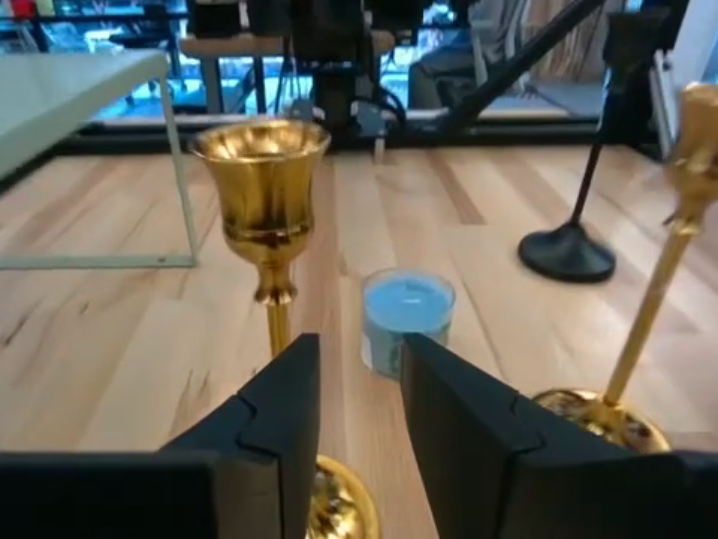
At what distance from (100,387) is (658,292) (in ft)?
0.883

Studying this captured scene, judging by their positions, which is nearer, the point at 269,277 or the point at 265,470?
the point at 265,470

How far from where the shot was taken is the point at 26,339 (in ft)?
0.947

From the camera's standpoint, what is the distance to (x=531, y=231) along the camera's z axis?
1.411ft

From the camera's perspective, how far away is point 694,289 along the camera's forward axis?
1.163 feet

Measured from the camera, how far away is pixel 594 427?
0.227 m

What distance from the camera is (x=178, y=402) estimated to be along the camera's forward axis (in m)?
0.249

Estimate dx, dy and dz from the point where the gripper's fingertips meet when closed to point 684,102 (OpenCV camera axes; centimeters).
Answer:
(10.0, -7.2, 4.9)

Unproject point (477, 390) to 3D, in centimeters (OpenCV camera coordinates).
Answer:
(1.8, 1.9, 7.8)

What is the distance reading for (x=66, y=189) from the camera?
1.655ft

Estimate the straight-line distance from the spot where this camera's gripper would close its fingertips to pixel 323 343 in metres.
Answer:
0.188

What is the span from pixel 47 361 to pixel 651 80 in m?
0.667

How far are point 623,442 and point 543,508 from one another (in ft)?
0.662

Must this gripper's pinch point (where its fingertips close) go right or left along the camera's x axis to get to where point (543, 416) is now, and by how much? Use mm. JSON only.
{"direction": "right", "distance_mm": 25}

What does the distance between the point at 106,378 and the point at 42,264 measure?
165mm

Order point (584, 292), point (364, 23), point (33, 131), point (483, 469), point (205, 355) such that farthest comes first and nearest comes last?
1. point (364, 23)
2. point (584, 292)
3. point (205, 355)
4. point (33, 131)
5. point (483, 469)

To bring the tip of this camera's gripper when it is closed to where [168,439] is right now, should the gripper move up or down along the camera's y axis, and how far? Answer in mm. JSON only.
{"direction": "down", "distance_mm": 63}

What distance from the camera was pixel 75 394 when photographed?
0.251 meters

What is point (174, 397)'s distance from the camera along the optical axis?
9.93 inches

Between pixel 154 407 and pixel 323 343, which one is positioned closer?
pixel 154 407

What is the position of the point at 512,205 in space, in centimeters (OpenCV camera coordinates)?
(14.4, -6.0, 47.4)

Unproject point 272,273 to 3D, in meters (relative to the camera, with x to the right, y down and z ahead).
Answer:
(-0.023, 0.001, 0.125)

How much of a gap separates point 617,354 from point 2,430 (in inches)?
13.31

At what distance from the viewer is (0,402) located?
0.244m

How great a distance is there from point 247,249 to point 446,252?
0.969ft

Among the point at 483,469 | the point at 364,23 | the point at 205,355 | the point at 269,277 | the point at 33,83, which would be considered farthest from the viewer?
the point at 364,23

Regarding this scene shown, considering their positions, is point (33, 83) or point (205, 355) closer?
point (33, 83)
